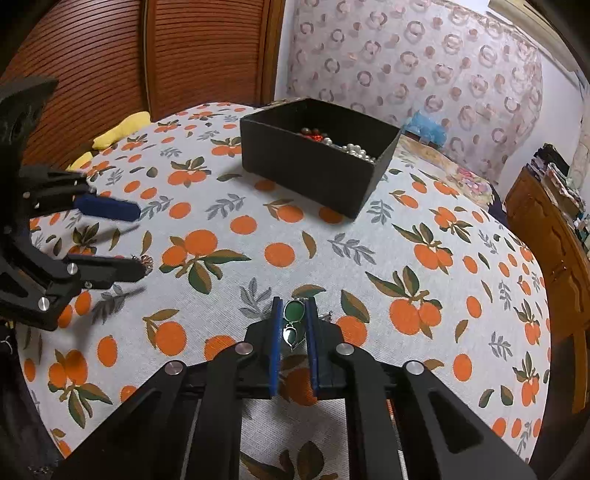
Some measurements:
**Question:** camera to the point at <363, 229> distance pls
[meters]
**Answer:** About 0.185m.

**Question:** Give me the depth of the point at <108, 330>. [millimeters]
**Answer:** 106mm, roughly.

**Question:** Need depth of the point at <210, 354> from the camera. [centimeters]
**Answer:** Close to 11.2cm.

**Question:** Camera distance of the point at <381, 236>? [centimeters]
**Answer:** Its depth is about 18.1cm.

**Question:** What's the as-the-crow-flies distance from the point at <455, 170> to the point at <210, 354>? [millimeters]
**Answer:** About 1396mm apart.

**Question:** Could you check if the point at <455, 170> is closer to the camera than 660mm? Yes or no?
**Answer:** no

